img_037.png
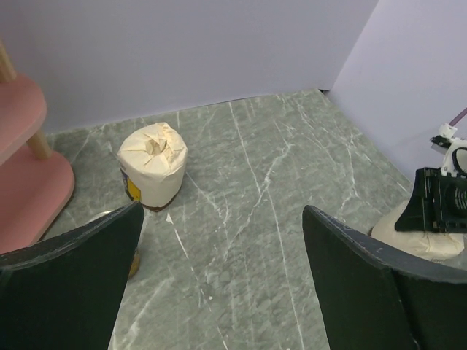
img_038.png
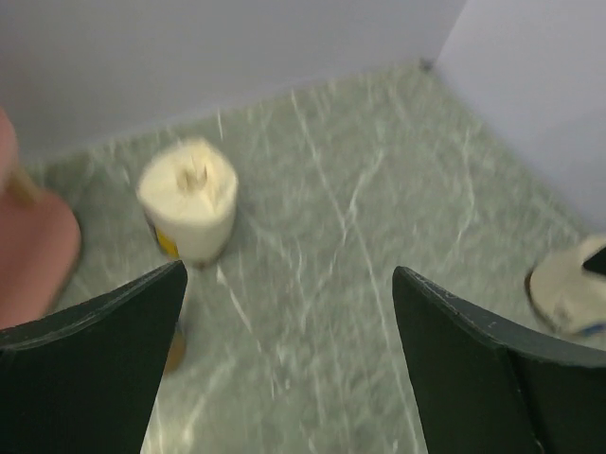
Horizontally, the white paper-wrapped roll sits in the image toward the left.
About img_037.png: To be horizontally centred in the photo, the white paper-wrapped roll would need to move right.
